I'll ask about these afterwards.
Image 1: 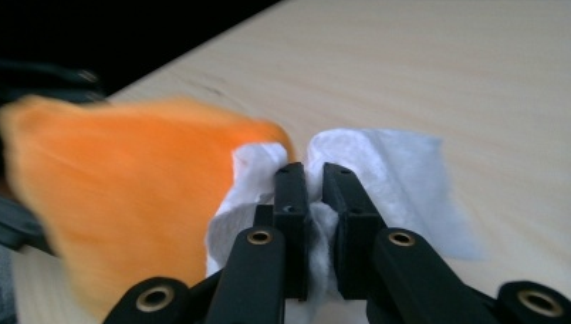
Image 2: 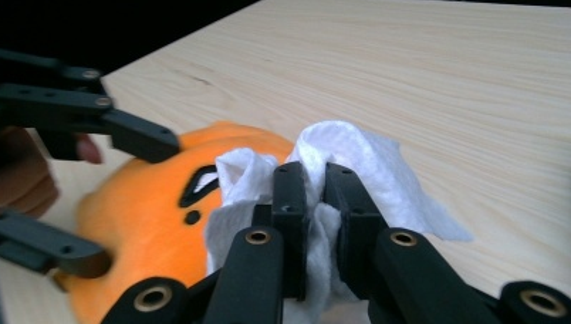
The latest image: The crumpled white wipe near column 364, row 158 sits 4.2 inches from the camera.
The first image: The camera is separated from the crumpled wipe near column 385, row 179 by 4.2 inches.
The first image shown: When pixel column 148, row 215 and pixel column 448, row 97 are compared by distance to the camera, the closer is pixel column 148, row 215.
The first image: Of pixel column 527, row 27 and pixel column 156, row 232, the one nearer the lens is pixel column 156, row 232.
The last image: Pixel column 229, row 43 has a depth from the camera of 19.2 inches.
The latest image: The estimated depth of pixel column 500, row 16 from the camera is 15.3 inches.
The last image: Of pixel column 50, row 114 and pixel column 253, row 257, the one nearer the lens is pixel column 253, row 257.
